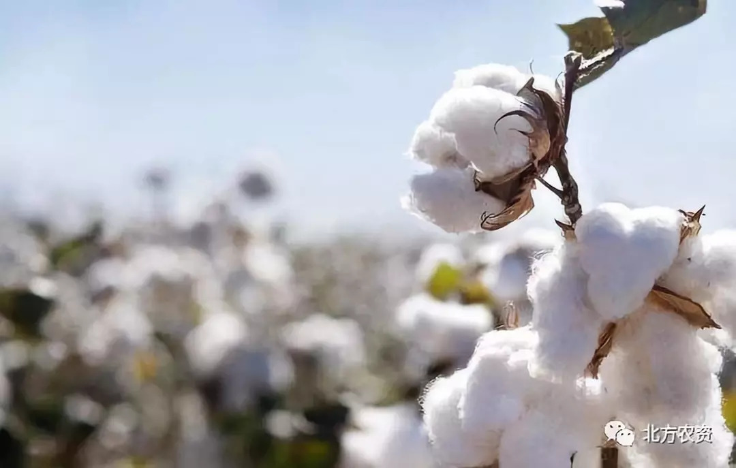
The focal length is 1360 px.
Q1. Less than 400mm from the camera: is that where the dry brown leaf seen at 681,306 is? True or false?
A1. False.

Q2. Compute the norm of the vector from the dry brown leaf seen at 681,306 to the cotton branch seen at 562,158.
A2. As the crow flies, the dry brown leaf seen at 681,306 to the cotton branch seen at 562,158 is 81mm.

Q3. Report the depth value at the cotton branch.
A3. The picture puts the cotton branch at a depth of 586mm.

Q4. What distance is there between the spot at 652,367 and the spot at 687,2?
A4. Measured in 3D, the distance from the spot at 652,367 to the spot at 687,2 is 159mm.

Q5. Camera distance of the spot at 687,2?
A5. The camera sees the spot at 687,2 at a depth of 590mm.

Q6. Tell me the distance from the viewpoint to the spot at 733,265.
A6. In this image, the depth of the spot at 733,265 is roughly 578mm.

